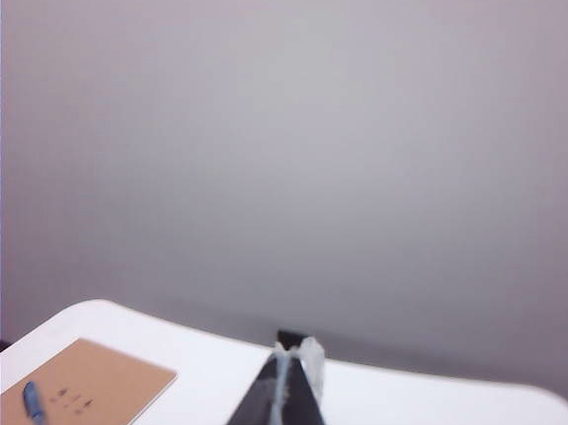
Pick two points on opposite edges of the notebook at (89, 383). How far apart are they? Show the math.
Physical size ≈ 19.3 cm
Opposite edges: (18, 383), (171, 383)
Apparent size = 171 − 18 = 153 px
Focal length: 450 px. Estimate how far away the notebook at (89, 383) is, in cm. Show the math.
Distance = focal length × physical size ÷ apparent size = 450 × 19.3 ÷ 153 = 56.8 cm
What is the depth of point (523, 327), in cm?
81.3
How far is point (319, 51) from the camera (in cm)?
76.0
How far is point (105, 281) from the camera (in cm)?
123.4
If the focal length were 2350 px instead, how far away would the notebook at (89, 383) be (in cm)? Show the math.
Distance = focal length × physical size ÷ apparent size = 2350 × 19.3 ÷ 153 = 296.4 cm
